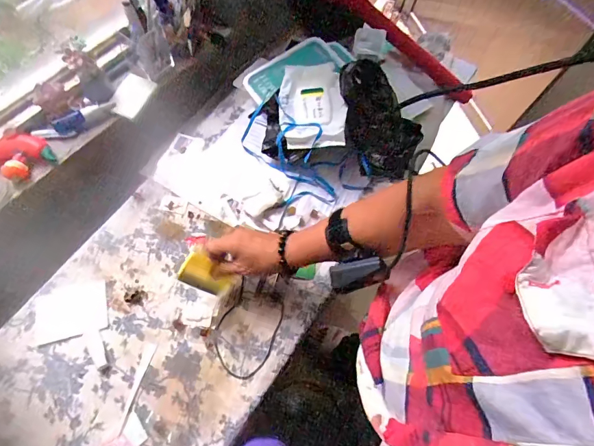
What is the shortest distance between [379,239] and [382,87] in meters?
0.352

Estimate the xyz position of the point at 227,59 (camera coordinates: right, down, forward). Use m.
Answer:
(-0.153, -0.356, 0.812)

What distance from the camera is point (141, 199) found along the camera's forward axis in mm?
692

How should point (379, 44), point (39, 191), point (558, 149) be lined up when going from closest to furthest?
1. point (558, 149)
2. point (39, 191)
3. point (379, 44)

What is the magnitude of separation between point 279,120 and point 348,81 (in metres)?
0.139

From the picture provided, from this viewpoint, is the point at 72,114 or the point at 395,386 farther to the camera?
the point at 72,114

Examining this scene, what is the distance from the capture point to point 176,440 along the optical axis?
544 mm

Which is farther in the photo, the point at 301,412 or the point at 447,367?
the point at 301,412

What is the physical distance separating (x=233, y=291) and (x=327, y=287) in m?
0.155

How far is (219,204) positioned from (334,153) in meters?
0.232

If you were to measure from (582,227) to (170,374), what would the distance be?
1.801 ft

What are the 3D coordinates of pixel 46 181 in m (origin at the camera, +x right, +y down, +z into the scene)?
(-0.446, -0.074, 0.659)

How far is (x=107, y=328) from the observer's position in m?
0.600

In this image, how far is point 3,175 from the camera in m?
0.622

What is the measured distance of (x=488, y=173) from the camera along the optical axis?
330 mm

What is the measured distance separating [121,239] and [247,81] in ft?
1.275

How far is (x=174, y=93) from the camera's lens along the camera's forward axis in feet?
2.499

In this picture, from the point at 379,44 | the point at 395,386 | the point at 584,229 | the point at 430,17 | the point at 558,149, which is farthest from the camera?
the point at 430,17

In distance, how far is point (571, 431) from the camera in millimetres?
193

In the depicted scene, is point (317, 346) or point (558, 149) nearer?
point (558, 149)

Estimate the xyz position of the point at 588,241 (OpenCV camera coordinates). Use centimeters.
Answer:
(15.9, 1.0, 21.6)

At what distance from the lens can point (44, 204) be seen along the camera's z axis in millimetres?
666

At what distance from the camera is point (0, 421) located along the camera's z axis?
53.6 centimetres
